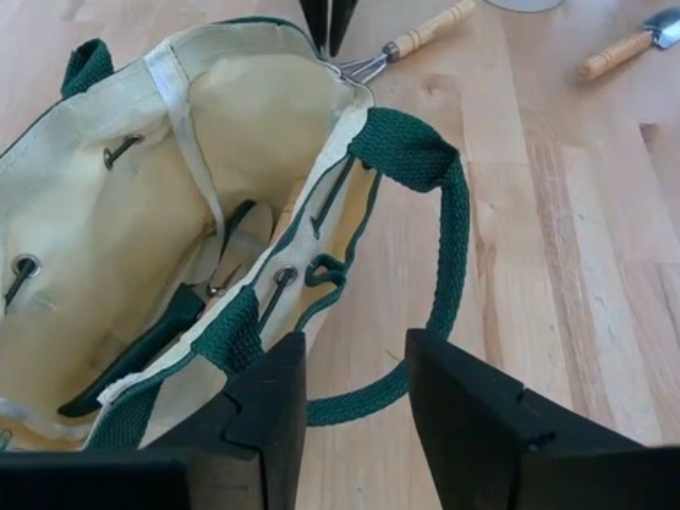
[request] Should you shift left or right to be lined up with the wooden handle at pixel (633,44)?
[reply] Right, I think.
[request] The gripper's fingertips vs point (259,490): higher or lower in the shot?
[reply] The gripper's fingertips are higher in the shot.
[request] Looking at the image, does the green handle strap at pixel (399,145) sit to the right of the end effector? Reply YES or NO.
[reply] YES.
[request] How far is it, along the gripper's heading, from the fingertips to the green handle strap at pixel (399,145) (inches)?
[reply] 3.4 in in the pointing direction.
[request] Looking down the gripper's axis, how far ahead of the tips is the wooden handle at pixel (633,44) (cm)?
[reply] 34.5 cm from the fingertips.
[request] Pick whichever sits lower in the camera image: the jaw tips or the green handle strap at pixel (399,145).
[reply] The jaw tips are lower in the camera image.
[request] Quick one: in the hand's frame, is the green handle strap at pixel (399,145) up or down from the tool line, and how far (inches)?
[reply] Move the gripper 1.5 in up.
